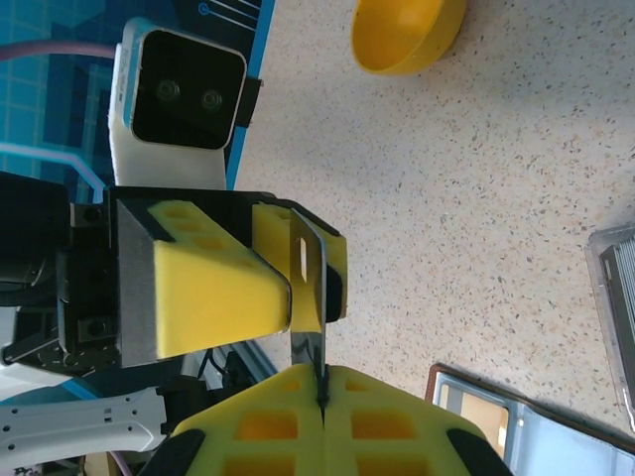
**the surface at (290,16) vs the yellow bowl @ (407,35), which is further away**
the surface at (290,16)

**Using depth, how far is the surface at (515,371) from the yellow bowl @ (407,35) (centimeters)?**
30.8cm

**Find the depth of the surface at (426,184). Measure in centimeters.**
35.9cm

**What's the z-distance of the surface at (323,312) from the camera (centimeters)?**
9.1cm

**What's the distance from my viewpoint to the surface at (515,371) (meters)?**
0.281m

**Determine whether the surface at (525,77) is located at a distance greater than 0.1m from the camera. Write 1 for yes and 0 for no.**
1

